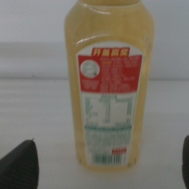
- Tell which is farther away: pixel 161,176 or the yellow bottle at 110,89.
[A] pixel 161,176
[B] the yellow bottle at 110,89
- A
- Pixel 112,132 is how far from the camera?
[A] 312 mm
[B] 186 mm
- B
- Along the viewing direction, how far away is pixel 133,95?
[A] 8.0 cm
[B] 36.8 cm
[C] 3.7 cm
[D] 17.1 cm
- D
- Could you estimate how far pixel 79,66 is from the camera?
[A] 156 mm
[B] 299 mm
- A
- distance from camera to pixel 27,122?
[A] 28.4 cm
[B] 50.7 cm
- A
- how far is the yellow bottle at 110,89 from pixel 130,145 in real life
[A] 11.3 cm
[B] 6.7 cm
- B
